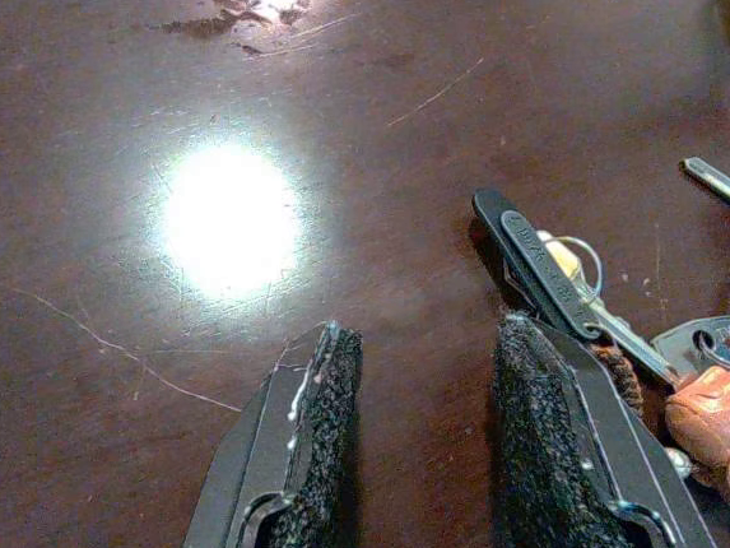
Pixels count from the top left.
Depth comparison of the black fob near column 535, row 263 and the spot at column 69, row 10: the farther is the spot at column 69, row 10.
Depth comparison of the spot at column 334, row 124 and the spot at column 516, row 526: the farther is the spot at column 334, row 124.
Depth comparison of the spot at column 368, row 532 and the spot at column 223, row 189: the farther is the spot at column 223, row 189.
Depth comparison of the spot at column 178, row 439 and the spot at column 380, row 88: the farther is the spot at column 380, row 88.
